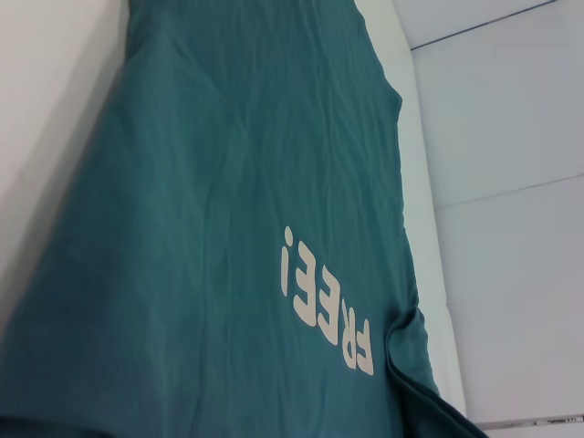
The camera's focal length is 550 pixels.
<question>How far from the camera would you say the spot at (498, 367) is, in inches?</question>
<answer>33.6 inches</answer>
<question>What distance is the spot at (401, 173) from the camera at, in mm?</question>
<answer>771 millimetres</answer>
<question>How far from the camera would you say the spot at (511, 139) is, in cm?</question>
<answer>99.3 centimetres</answer>
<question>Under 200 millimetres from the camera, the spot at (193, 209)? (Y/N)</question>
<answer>N</answer>
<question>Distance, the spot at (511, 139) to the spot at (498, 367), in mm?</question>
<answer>401 millimetres</answer>
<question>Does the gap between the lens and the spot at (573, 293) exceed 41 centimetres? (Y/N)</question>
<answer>Y</answer>
